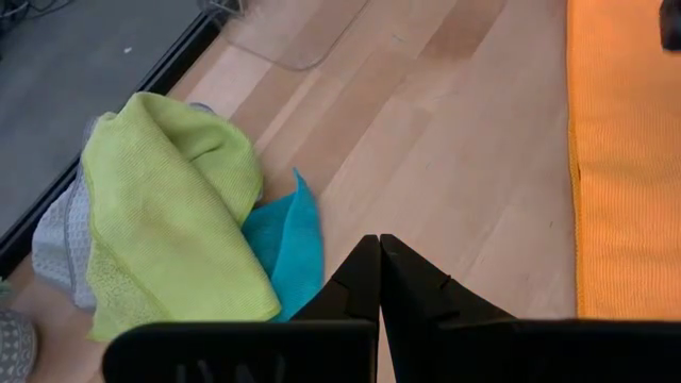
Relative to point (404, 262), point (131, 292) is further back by 8 inches.
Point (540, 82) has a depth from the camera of 12 inches.
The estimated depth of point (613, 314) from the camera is 9 inches.
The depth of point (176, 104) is 12 inches.
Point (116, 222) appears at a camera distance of 10 inches.
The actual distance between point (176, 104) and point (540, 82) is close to 13 inches.
